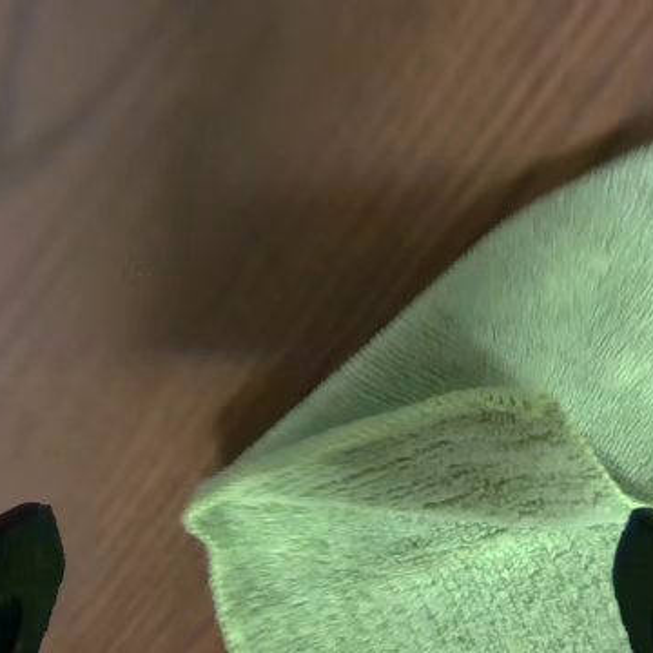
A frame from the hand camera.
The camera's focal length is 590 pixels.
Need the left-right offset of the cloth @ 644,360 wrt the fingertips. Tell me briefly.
Approximately 7.5 cm right.
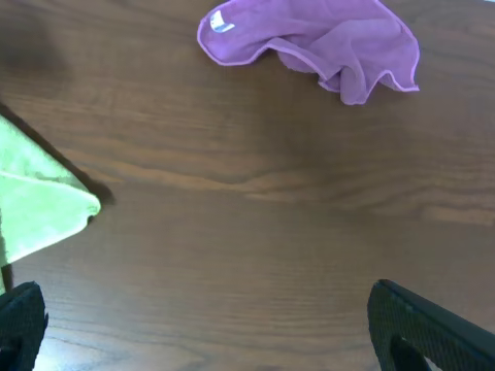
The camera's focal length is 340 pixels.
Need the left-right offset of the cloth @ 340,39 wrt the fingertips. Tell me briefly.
Approximately 16.1 cm right.
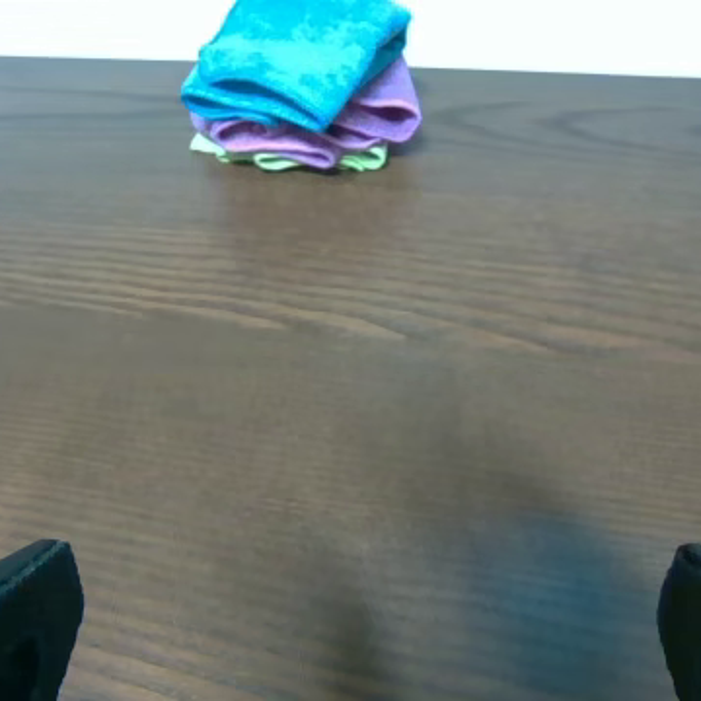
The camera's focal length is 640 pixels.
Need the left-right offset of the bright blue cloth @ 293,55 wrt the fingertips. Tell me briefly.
Approximately 4.4 cm left.
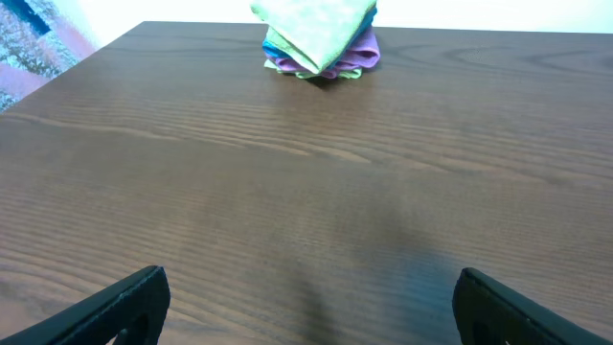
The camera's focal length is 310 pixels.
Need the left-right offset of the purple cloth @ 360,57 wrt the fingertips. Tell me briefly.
Approximately 7.1 cm right.
